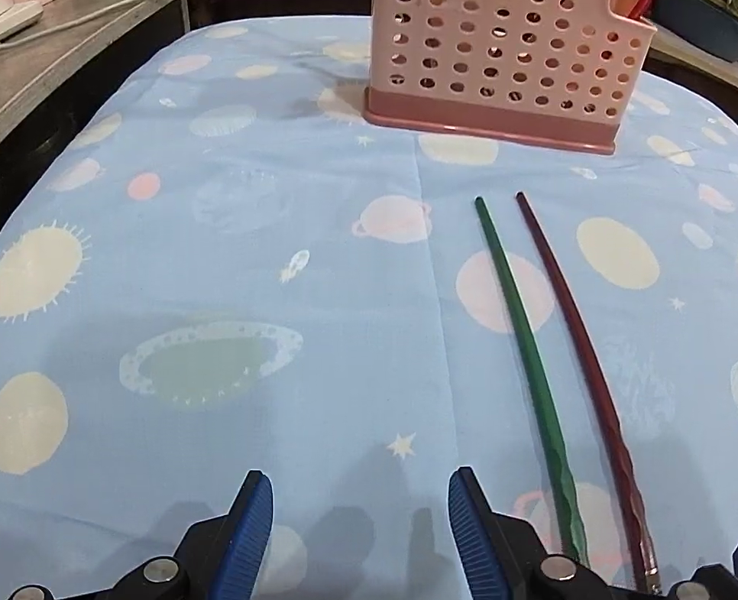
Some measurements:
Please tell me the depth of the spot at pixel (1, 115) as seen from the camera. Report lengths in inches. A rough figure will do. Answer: That's 8 in.
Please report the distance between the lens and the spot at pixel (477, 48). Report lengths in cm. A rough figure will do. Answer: 25 cm, roughly.
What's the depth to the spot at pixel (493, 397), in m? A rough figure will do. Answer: It's roughly 0.17 m from the lens.
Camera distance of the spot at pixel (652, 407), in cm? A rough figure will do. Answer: Estimated at 17 cm.
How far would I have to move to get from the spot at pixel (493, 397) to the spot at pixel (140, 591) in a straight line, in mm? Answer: ~141 mm
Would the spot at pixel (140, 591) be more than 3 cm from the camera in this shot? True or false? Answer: true
